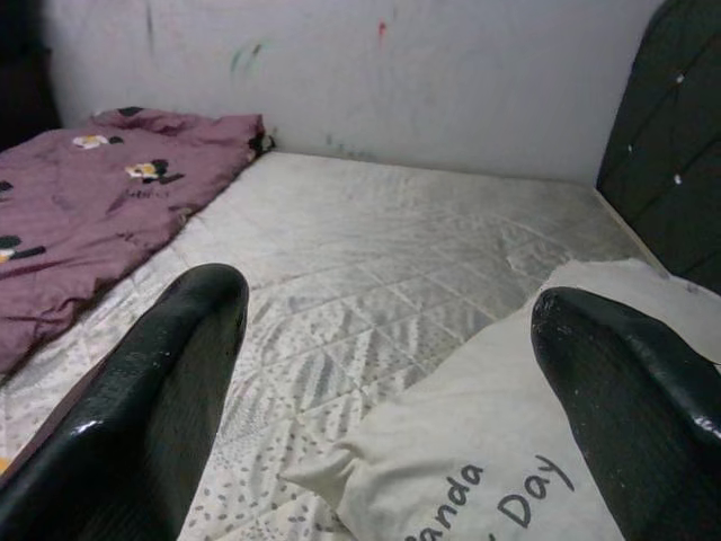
point column 393, row 218 distance from lens (metres): 1.11
point column 197, row 294 z-depth (metres): 0.08
closer to viewer point column 142, row 227 vs point column 647, row 506: point column 647, row 506
point column 492, row 515 camera distance (metres): 0.33
point column 561, row 378 depth from viewpoint (metres): 0.09
point column 197, row 294 ↔ point column 492, row 515 distance (metres): 0.33
distance camera to point column 544, row 491 (metres): 0.34
true distance point column 142, row 227 to point column 561, row 378 (metres): 0.97
